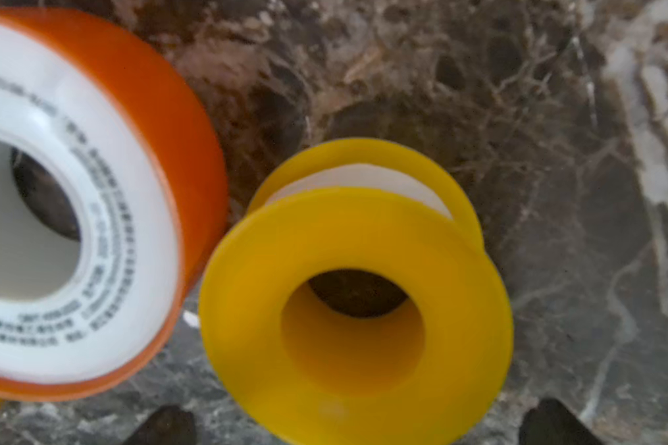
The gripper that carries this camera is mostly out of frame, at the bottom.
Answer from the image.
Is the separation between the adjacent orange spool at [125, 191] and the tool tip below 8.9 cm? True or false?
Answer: true
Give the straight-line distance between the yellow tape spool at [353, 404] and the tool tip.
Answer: approximately 1.1 cm
